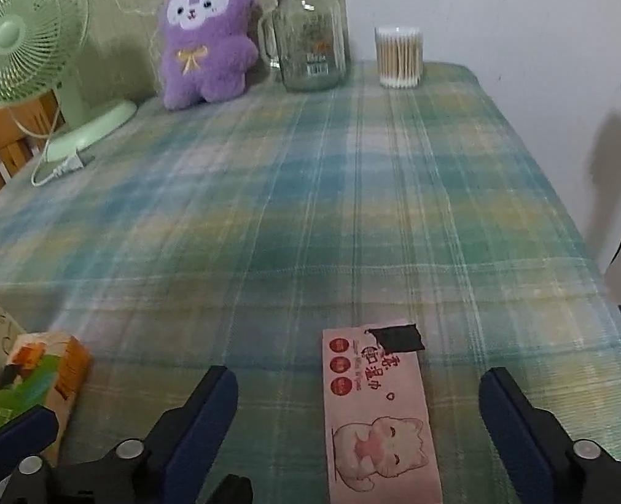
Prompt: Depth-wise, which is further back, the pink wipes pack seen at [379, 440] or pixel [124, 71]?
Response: pixel [124, 71]

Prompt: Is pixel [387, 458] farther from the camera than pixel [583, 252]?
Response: no

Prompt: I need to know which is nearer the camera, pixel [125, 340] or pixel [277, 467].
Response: pixel [277, 467]

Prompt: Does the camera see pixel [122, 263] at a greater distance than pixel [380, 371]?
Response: yes

